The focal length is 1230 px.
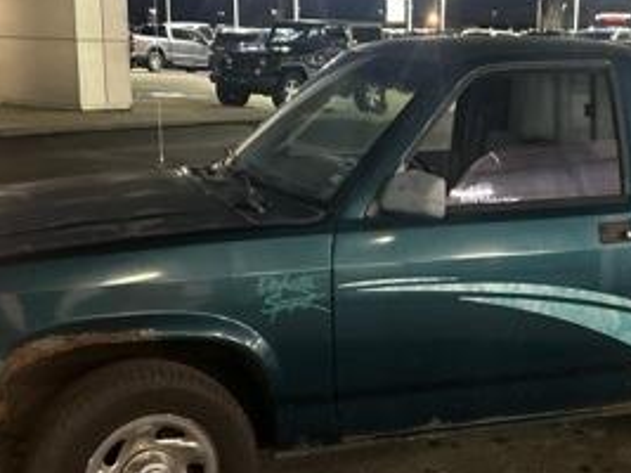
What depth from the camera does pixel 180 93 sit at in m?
32.0

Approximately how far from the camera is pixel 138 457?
407cm

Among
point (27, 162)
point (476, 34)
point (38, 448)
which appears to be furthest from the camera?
point (27, 162)

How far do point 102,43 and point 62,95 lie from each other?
4.23 ft

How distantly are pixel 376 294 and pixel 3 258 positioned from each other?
3.95ft

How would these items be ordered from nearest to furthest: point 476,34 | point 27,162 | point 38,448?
point 38,448 < point 476,34 < point 27,162

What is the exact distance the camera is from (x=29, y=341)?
12.8ft

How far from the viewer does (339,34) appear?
2822cm

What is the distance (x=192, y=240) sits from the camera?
4.08 m

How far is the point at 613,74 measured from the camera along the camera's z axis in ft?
15.1

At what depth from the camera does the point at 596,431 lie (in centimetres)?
562

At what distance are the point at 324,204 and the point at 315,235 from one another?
0.16 meters

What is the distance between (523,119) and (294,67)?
74.3ft

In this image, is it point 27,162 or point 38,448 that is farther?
point 27,162

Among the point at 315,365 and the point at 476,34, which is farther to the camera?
the point at 476,34

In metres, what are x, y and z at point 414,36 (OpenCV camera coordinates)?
(0.41, -0.82, 5.08)

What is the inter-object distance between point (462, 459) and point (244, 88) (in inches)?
879

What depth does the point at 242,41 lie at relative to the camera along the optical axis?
27.5 m

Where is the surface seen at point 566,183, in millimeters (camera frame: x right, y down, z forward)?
(933, -200, 4527)

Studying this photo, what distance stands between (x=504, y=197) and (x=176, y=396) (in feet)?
4.49

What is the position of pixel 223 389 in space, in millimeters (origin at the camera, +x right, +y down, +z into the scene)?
(-307, 513, 4150)

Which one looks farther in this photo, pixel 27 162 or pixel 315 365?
pixel 27 162

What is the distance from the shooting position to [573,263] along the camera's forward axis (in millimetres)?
4378
